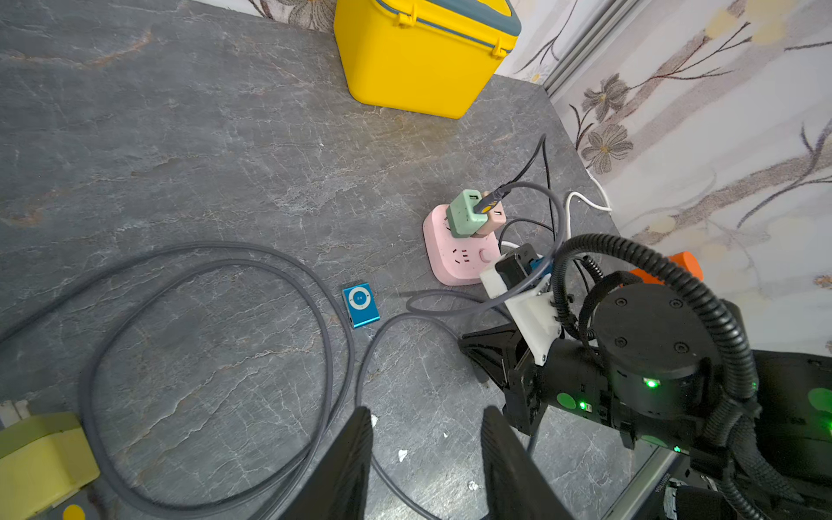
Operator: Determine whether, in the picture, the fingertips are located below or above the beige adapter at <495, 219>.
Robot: below
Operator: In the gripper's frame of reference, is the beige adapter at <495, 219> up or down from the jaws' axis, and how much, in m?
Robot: down by 0.033 meters
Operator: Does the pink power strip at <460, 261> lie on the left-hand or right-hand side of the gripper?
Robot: right
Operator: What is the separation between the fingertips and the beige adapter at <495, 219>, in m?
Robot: 0.284 meters
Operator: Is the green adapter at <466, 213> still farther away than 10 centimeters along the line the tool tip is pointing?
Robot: yes
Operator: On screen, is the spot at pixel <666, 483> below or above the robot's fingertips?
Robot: below
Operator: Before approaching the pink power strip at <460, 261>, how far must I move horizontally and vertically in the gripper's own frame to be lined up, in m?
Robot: right by 0.047 meters and down by 0.079 meters
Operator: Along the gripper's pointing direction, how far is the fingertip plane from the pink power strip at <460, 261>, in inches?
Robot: 10.1 inches
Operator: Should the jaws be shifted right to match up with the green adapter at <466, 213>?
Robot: yes
